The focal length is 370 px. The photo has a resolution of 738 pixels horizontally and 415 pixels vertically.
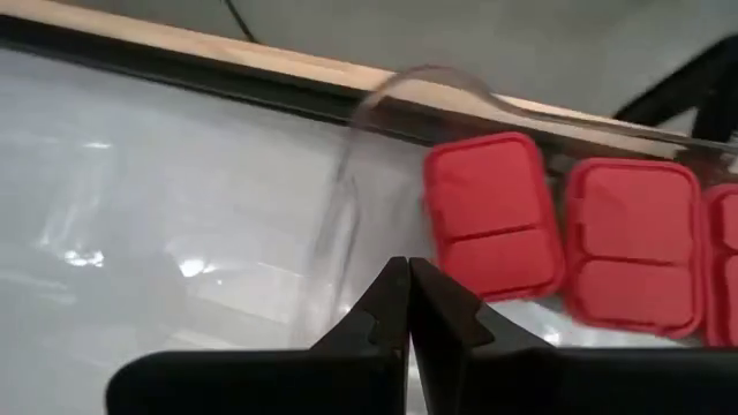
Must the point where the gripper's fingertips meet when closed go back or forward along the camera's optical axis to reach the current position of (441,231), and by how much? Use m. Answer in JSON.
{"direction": "forward", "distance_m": 0.039}

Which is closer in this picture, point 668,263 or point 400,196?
point 668,263

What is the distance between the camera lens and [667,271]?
13.6 centimetres

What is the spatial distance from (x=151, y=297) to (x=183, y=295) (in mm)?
23

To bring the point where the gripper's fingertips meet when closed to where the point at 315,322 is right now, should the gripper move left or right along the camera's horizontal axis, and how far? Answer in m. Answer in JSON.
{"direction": "left", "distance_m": 0.047}

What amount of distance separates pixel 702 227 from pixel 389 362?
0.523 ft

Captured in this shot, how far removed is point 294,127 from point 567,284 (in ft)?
0.61

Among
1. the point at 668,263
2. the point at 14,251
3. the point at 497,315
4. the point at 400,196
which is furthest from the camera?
the point at 14,251

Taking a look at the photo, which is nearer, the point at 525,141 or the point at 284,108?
the point at 525,141

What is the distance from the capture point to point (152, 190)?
0.833 feet

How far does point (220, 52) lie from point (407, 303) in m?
0.24

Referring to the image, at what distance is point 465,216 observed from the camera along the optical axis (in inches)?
5.79

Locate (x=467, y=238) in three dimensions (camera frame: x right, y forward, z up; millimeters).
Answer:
(37, 146, -11)

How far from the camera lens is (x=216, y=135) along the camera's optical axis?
25.3cm

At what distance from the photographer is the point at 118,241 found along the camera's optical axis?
252 millimetres

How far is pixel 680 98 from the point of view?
0.756 ft

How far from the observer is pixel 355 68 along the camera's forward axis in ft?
0.80

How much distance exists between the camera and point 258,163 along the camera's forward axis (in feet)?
0.81

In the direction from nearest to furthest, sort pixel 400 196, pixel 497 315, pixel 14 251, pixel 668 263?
pixel 497 315 < pixel 668 263 < pixel 400 196 < pixel 14 251

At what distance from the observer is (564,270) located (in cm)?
14.1

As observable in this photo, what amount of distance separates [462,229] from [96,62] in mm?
285

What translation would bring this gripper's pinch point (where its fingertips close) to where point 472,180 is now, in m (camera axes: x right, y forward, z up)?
(0.029, 0.040, 0.030)

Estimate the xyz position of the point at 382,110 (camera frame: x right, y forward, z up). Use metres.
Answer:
(0.005, 0.234, 0.062)

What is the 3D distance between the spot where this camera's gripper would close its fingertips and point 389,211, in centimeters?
12.6

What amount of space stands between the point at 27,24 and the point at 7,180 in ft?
0.38

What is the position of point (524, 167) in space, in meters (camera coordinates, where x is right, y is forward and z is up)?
(0.060, 0.148, 0.017)

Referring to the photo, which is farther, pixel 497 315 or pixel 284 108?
pixel 284 108
